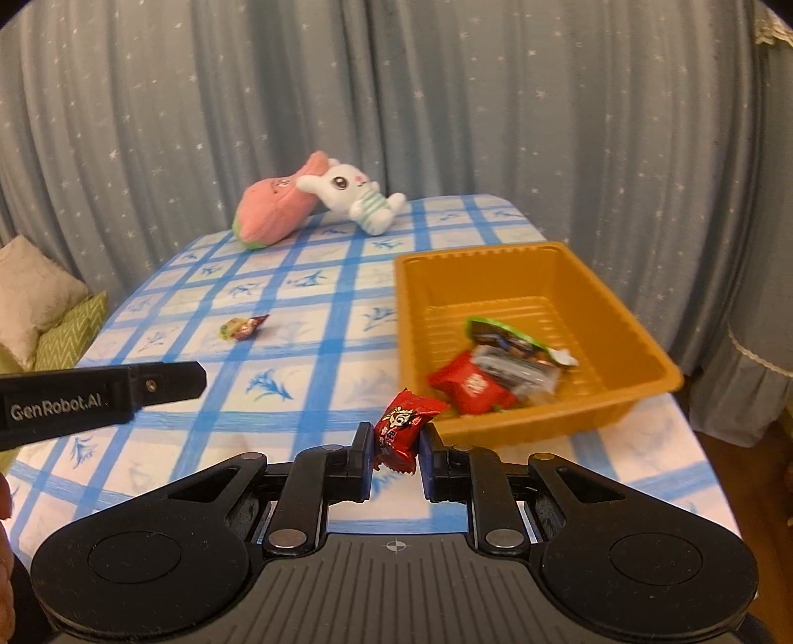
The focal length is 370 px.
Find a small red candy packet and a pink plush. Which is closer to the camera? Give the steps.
Small red candy packet: pixel (409, 412), depth ~ 13.4 cm
Pink plush: pixel (271, 209), depth ~ 62.0 cm
Comparison: 13.4 < 62.0
Closer to the camera: small red candy packet
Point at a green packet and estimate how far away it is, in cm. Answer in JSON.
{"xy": [483, 329], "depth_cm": 34.6}
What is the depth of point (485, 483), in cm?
7.6
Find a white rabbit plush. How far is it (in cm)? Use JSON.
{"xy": [342, 188], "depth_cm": 59.0}
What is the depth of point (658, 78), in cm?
60.2
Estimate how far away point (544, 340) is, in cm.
36.8
